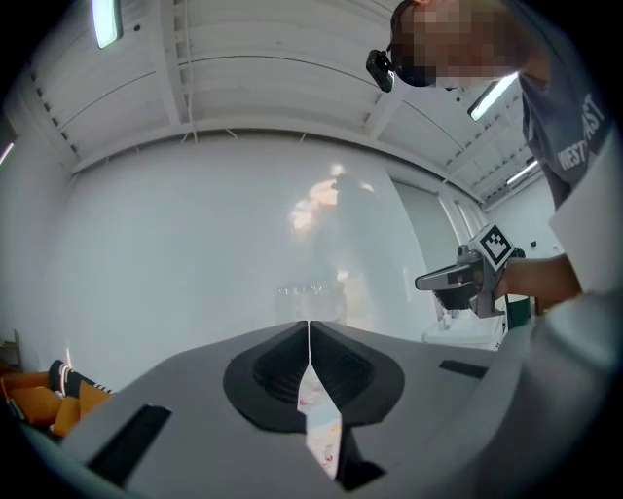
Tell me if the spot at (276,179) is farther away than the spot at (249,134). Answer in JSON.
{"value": false}

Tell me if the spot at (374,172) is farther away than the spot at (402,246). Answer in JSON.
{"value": true}

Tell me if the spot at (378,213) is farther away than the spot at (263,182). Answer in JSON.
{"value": true}

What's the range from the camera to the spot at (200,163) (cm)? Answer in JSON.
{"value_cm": 101.0}

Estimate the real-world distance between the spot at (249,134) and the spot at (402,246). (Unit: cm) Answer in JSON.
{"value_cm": 193.4}

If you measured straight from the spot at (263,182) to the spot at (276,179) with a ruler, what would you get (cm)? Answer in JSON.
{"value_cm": 11.5}

